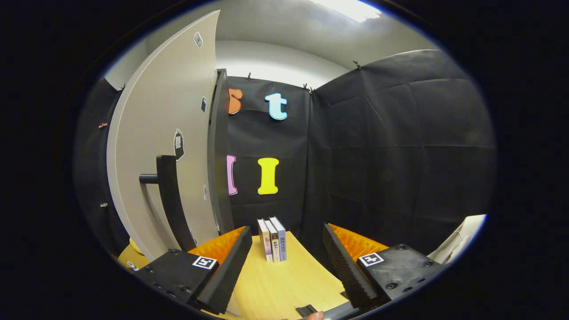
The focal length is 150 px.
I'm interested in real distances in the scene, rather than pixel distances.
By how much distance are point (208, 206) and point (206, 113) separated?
0.311 m

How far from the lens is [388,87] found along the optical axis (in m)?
0.508

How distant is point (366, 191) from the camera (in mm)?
683

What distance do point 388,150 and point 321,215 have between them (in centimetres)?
76.5

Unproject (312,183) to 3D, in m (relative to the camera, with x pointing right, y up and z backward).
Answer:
(0.236, -0.196, -1.217)

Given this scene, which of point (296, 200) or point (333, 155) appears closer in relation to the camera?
point (333, 155)

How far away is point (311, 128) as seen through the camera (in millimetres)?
1275

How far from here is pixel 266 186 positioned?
3.701 feet

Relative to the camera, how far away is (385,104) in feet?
1.819

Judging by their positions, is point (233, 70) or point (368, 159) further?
point (233, 70)

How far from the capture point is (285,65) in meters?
1.207

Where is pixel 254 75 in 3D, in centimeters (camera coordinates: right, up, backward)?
(-29.0, 92.5, -107.1)

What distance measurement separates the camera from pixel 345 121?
87.0 cm

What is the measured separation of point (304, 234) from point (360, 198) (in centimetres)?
79.8

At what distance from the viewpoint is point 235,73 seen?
3.286ft

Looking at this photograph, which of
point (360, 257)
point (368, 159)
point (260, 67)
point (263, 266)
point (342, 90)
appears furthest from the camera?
point (260, 67)

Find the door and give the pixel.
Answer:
[165, 133]

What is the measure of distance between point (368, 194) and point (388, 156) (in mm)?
256
